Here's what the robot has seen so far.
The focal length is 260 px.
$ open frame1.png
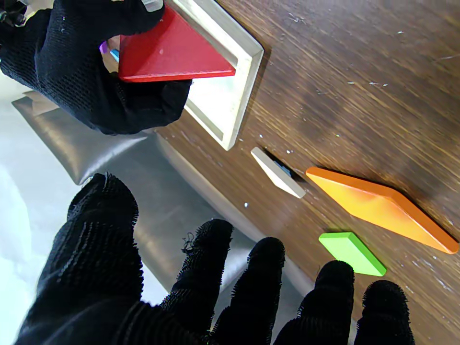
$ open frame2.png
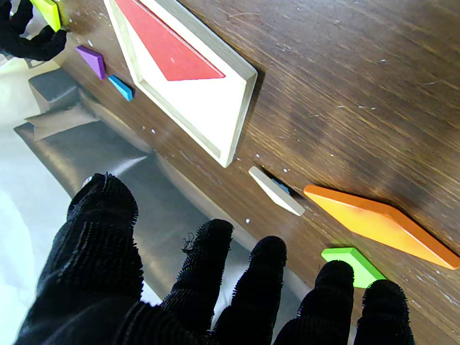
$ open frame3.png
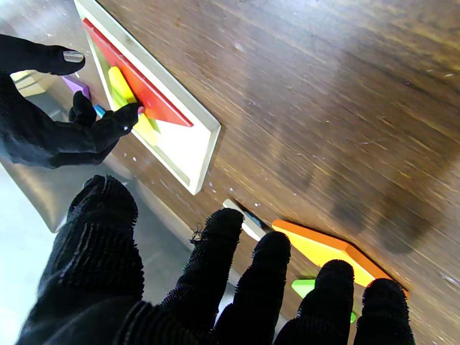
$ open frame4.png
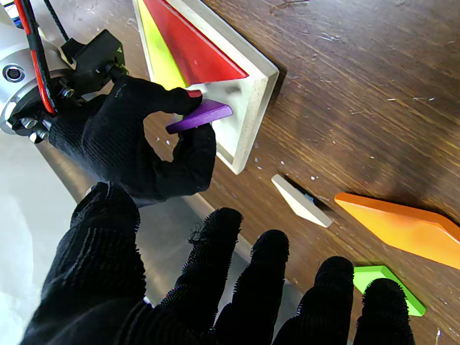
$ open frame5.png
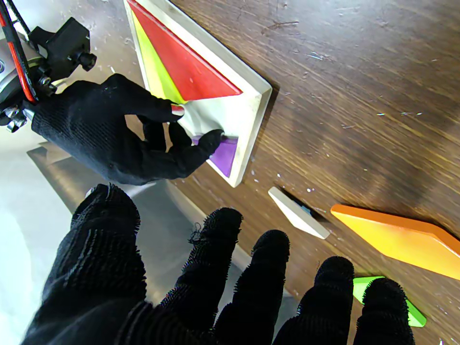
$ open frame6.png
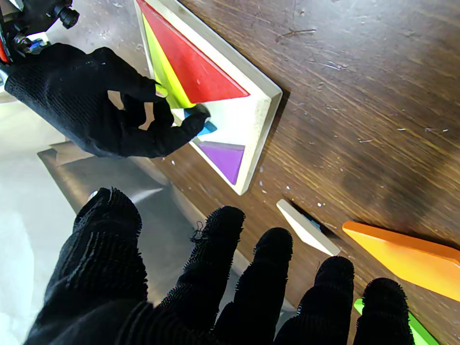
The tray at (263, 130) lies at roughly 197mm from the camera.
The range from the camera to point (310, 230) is 221mm.
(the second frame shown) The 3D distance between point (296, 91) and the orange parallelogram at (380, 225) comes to 101mm.
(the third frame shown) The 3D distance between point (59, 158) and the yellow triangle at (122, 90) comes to 87mm.
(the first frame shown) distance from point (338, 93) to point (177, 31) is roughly 125mm
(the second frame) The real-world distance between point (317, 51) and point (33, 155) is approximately 754mm.
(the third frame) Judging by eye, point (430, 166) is 104mm from the camera.
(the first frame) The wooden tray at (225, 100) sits 244mm from the camera.
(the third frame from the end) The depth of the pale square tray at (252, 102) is 200mm.
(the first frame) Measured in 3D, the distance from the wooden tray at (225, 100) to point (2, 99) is 752mm.
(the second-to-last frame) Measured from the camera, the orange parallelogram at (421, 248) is 152mm away.
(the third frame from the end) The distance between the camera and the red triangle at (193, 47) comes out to 212mm.
